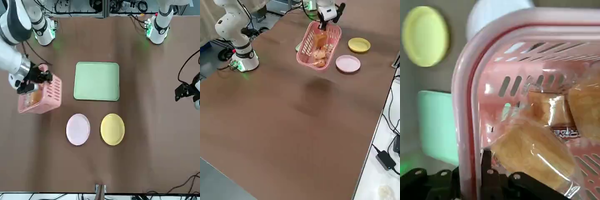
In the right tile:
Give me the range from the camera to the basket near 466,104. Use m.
0.093 m from the camera.
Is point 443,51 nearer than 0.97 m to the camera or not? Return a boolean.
True
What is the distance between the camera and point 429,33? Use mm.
About 512 mm from the camera.
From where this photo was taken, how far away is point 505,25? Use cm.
Close to 8.6 cm.
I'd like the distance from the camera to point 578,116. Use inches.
I'd say 11.1 in.
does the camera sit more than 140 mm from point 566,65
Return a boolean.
True
